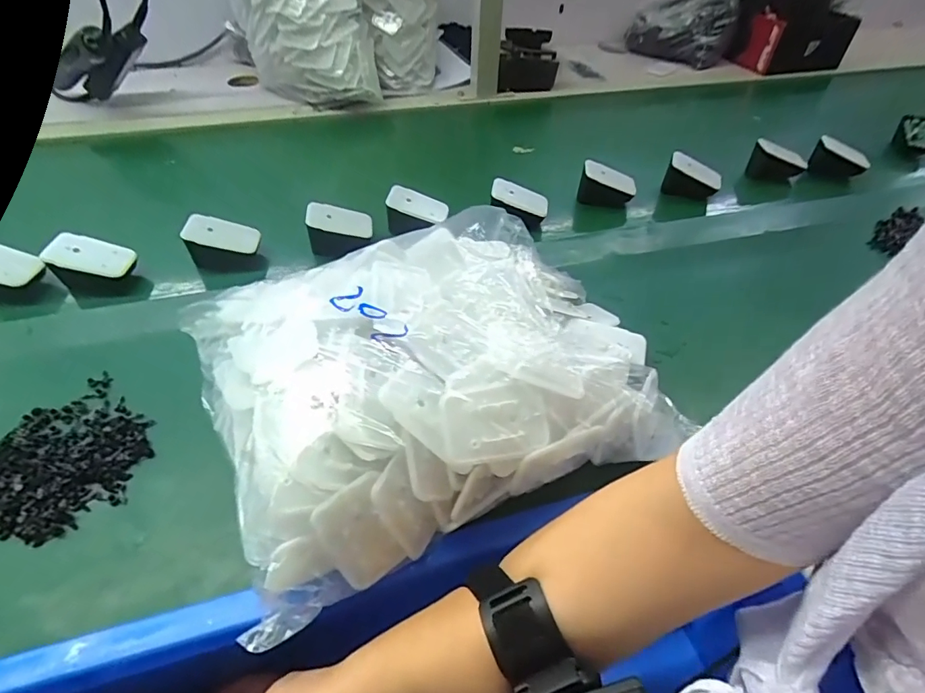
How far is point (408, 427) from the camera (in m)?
0.305
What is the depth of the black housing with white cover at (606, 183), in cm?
62.3
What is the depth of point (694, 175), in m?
0.628
